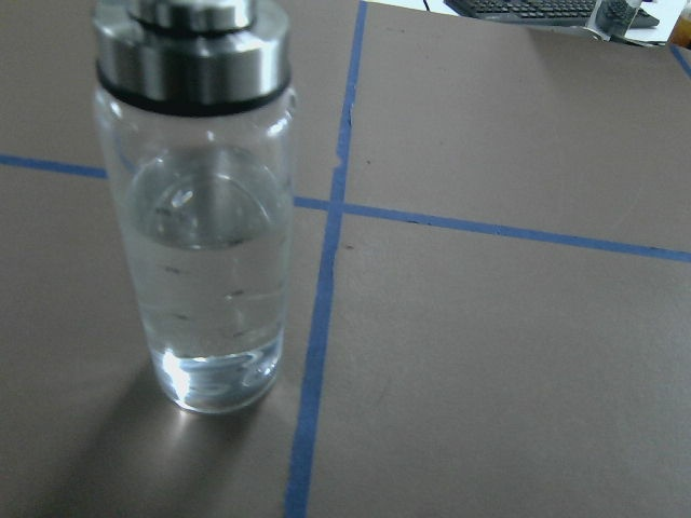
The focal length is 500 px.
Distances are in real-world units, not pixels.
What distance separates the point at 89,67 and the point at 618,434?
1.527 ft

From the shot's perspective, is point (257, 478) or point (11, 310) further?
point (11, 310)

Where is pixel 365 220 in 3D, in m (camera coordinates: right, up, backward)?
(0.012, 0.025, -0.335)

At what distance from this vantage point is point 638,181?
418 millimetres

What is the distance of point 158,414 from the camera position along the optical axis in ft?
0.73

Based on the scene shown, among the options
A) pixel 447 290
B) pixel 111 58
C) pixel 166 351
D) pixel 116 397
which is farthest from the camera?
pixel 447 290

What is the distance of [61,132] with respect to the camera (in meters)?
0.35

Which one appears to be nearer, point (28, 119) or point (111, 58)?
point (111, 58)

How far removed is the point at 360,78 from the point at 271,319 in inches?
12.88

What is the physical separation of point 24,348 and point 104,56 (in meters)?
0.17

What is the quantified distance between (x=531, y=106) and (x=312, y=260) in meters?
0.31

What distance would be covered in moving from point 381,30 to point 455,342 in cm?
41.5

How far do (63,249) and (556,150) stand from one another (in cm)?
38.5

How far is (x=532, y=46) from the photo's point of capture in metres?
0.59

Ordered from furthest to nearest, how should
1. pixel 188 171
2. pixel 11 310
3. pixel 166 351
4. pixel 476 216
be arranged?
pixel 476 216 → pixel 11 310 → pixel 166 351 → pixel 188 171

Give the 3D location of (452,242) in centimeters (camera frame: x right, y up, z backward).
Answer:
(7.1, 1.0, -33.3)

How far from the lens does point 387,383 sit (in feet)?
0.83

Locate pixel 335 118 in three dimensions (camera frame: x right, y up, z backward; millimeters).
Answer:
(-10, 117, -419)

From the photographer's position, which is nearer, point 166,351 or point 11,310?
point 166,351

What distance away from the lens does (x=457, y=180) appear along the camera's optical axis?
0.38 m

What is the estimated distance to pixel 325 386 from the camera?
0.805 feet

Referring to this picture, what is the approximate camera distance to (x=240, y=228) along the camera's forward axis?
0.554ft

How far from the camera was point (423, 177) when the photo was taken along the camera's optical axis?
37.8 cm
